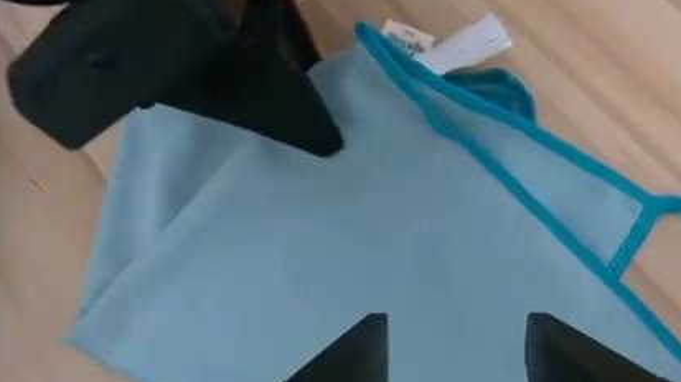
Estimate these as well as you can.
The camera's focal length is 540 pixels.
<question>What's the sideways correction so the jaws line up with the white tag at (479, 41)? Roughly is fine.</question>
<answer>It's 2 cm to the right.</answer>
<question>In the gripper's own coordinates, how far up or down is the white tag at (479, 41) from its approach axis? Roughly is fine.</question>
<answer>Roughly 6 cm up.</answer>
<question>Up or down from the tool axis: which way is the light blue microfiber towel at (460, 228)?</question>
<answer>The gripper should go down.</answer>
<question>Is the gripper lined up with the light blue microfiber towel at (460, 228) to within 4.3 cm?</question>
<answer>yep</answer>
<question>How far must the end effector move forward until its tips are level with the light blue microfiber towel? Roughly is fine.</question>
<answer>Something like 13 cm.</answer>
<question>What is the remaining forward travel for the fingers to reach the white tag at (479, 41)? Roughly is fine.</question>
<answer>Looks like 17 cm.</answer>
